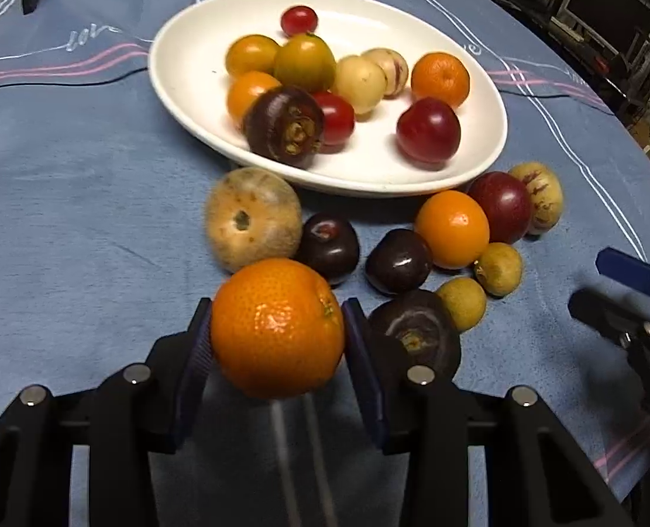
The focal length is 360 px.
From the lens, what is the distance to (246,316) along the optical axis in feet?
0.325

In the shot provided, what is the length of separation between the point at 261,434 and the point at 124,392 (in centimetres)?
7.7

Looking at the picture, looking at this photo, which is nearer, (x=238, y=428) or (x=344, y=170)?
(x=238, y=428)

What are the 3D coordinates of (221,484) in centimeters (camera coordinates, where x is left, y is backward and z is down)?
(3.6, -11.6, 8.7)

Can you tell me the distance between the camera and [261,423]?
13.2 cm

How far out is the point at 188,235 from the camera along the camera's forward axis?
0.164 metres

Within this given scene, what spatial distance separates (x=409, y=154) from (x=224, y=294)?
0.474 feet

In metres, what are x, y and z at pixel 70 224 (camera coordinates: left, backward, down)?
(0.129, -0.150, -0.017)

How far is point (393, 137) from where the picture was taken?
22.2 centimetres

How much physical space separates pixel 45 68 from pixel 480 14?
55.6 cm

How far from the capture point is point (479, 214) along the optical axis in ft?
0.545

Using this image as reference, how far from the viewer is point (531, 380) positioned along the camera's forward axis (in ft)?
0.530

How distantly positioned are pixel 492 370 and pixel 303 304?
117mm

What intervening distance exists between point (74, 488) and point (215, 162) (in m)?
0.177

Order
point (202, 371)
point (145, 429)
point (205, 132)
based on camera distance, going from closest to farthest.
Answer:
1. point (145, 429)
2. point (202, 371)
3. point (205, 132)

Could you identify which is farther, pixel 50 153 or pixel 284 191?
pixel 50 153

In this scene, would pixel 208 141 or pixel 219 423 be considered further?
pixel 208 141

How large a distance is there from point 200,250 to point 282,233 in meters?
0.047

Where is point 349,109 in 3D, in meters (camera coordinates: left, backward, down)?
(-0.015, -0.188, -0.085)

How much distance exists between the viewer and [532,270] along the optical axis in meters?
0.197

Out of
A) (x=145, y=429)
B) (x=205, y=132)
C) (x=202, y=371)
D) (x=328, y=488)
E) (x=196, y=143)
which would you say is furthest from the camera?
(x=196, y=143)

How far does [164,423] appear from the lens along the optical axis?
6.4 centimetres

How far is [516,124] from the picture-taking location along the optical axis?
0.902 feet
